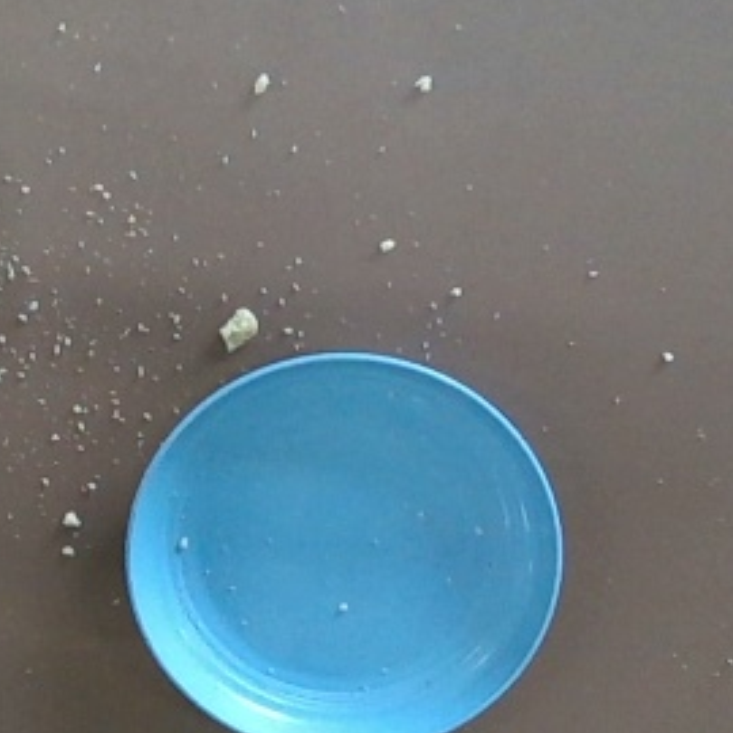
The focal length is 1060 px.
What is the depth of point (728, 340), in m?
0.468
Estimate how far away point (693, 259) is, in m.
0.458
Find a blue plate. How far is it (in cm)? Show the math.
Pixel: (348, 530)
Opposite edges: (128, 555), (560, 555)
Apparent span = 560 - 128 = 432 px
Real span ~ 19.5 cm
Depth = focal length * real span / apparent span = 1060 * 19.5 / 432 = 47.8 cm
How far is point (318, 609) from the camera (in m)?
0.502
